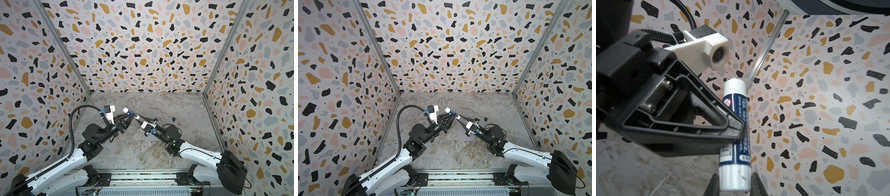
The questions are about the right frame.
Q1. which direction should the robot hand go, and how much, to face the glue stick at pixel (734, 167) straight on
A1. right: 0.1 centimetres, up: 1.1 centimetres

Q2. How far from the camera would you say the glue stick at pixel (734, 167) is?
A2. approximately 9.0 centimetres

